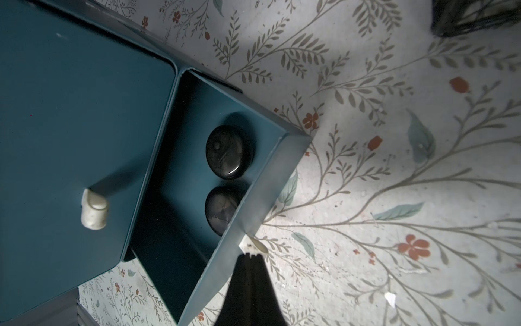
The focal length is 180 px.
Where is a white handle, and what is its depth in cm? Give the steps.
Pixel: (95, 204)
Endpoints: (82, 208), (107, 211)
Apparent span = sqrt((107 - 82)**2 + (211 - 208)**2) = 25 px
Real span ~ 1.4 cm
Distance from the camera = focal length * real span / apparent span = 180 * 1.4 / 25 = 10.1 cm
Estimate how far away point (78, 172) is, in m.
0.104
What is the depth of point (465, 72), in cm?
10.4
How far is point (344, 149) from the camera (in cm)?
13.8
